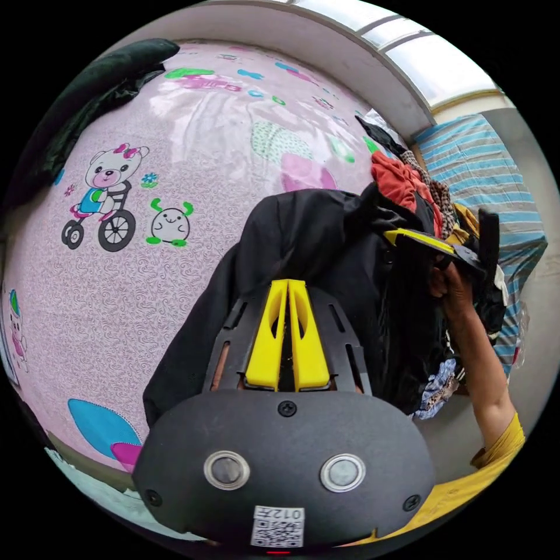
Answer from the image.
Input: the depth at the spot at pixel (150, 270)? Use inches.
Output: 6.1 in from the camera.
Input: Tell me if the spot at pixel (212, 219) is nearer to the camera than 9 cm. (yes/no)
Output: No
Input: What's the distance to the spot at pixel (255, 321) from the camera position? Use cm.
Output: Its depth is about 8.7 cm.
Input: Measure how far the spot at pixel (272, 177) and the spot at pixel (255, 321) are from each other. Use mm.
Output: Estimated: 250 mm.
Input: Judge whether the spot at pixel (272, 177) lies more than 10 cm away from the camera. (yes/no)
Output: Yes
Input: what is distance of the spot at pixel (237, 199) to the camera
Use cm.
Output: Approximately 21.0 cm.
